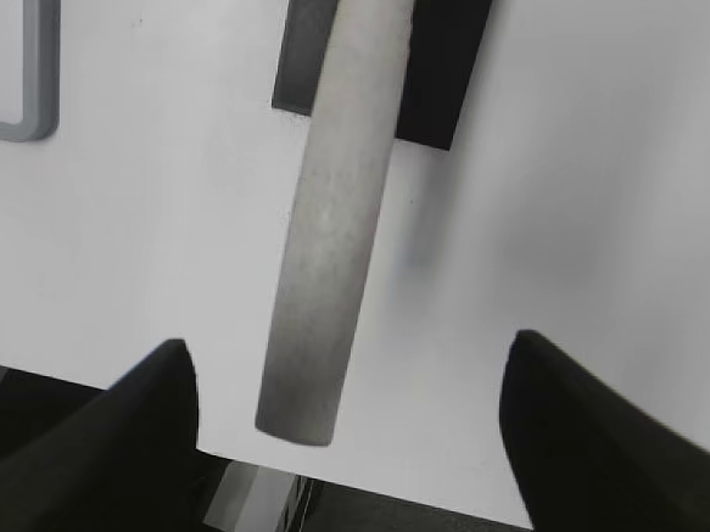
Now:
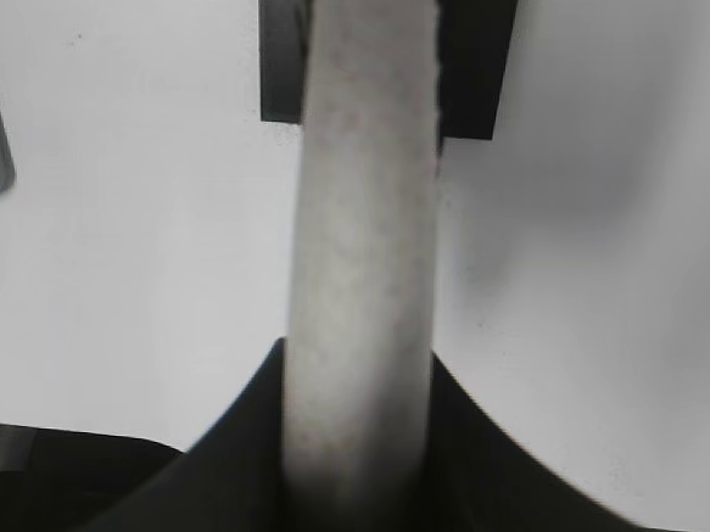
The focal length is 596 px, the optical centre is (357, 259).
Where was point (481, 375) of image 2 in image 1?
[421, 359]
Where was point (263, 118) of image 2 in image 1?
[273, 105]
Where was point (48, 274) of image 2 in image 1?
[63, 216]
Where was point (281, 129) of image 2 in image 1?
[288, 118]
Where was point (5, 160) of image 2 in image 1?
[54, 110]
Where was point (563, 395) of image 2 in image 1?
[488, 386]
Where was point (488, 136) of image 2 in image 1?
[447, 148]
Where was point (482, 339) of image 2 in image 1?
[426, 325]
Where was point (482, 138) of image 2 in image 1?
[441, 148]
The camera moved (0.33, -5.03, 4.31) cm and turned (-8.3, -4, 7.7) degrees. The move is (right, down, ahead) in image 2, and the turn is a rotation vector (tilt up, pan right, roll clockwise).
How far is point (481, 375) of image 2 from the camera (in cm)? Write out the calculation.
Match in image 1: (421, 359)
Lens distortion: small
Without the rotation = (421, 359) rotated by (8.3, 4, -7.7) degrees = (469, 260)
Disparity in y = 260 − 375 = -115 px
Pixels from centre = 260 − 259 = 1 px
Depth = (focal length × move down − pixels from centre × move ahead) ÷ disparity = (596 × (-5.03) − 1 × 4.31) ÷ (-115) = (-2997.88 − 4.31) ÷ (-115) = -3002.19 ÷ (-115) = 26.1 cm
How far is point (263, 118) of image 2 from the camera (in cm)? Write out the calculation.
Match in image 1: (273, 105)
Lens distortion: small
Without the rotation = (273, 105) rotated by (8.3, 4, -7.7) degrees = (285, 21)
Disparity in y = 21 − 118 = -97 px
Pixels from centre = 21 − 259 = -238 px
Depth = (focal length × move down − pixels from centre × move ahead) ÷ disparity = (596 × (-5.03) − (-238) × 4.31) ÷ (-97) = (-2997.88 − (-1025.78)) ÷ (-97) = -1972.1 ÷ (-97) = 20.3 cm
